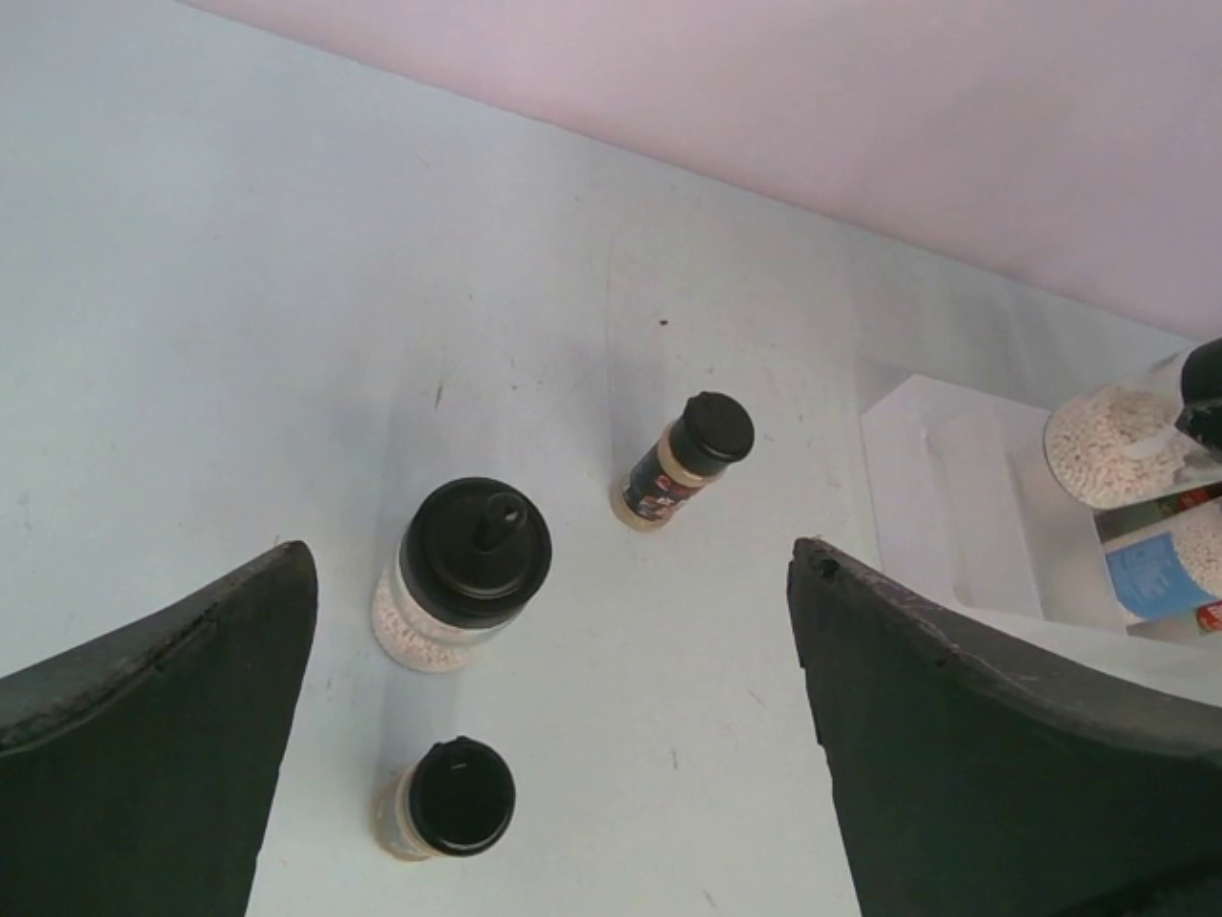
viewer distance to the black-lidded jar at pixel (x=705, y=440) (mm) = 418
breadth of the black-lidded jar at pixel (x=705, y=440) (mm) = 35
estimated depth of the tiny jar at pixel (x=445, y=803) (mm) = 300
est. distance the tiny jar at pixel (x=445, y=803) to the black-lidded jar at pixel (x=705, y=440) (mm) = 214
